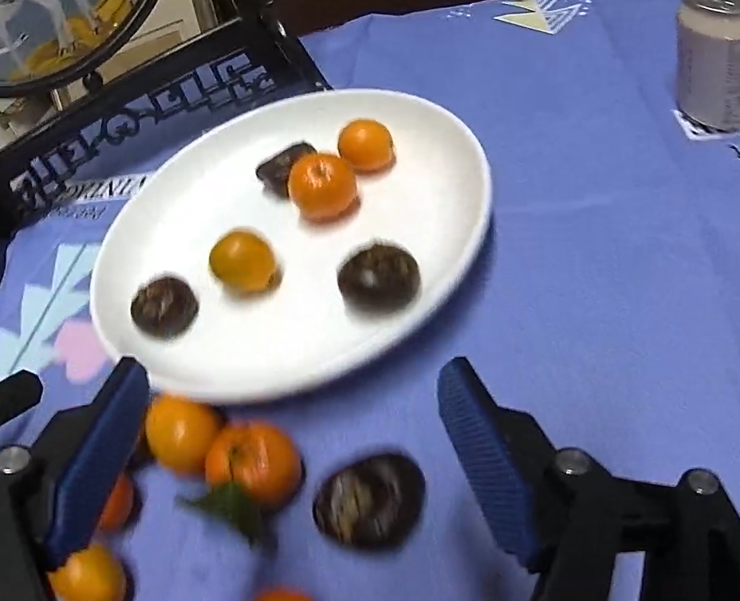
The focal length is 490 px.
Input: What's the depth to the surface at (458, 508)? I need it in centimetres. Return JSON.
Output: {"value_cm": 18.6}
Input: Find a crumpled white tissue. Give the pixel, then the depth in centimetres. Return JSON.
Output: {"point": null, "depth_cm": null}
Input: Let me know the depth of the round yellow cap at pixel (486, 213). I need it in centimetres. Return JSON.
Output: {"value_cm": null}
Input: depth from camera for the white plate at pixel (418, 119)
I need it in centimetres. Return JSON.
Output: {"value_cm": 31.0}
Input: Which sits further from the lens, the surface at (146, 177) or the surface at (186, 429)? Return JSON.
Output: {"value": "surface at (146, 177)"}
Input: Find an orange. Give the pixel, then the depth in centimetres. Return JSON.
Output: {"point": [179, 433], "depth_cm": 20.2}
